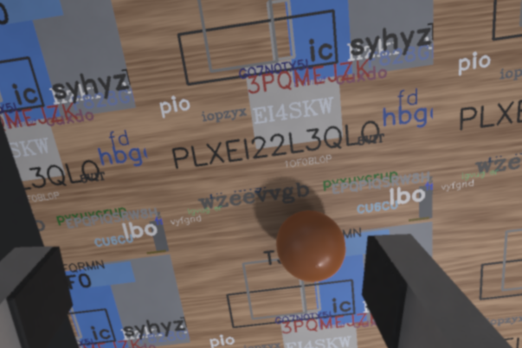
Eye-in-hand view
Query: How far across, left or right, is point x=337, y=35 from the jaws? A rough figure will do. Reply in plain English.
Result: Best guess: 85 mm to the right.
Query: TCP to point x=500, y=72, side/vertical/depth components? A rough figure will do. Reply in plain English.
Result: Shift 219 mm to the right, 49 mm up and 171 mm forward.
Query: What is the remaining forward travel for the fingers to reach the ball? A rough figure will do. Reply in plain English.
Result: 117 mm forward.
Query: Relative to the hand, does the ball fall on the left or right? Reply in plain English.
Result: Easy: right.
